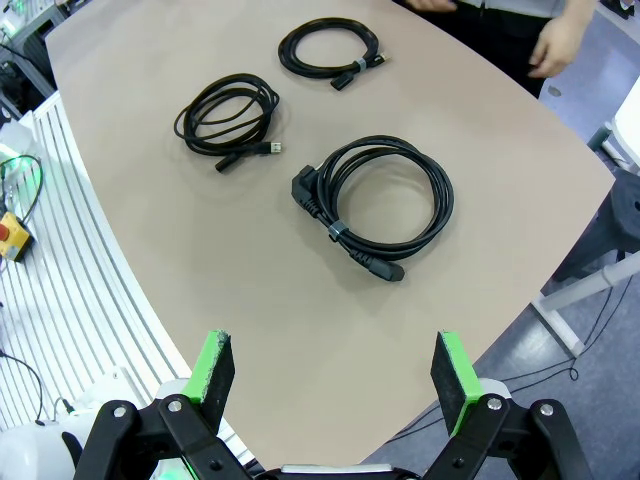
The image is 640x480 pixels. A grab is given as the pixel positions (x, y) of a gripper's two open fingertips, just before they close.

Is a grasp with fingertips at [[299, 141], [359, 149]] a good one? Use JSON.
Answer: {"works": false, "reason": "finger_hits_object"}

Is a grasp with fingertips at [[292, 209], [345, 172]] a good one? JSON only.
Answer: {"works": false, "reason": "finger_hits_object"}

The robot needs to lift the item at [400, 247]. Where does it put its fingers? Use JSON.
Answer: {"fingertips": [[287, 186], [352, 194]]}

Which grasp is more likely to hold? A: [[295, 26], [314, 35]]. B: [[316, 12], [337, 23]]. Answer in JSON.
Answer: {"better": "A", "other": "finger_hits_object"}

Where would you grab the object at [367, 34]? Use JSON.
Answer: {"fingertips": [[352, 50], [392, 50]]}

